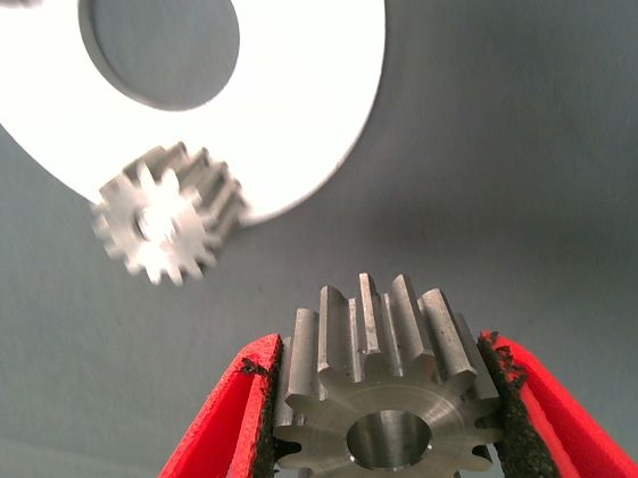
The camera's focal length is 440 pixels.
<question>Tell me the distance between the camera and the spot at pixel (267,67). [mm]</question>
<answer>138</answer>
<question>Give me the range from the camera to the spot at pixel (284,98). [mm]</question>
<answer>143</answer>
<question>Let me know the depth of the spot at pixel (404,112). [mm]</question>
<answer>147</answer>
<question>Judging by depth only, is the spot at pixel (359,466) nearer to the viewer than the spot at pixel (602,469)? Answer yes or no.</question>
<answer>no</answer>
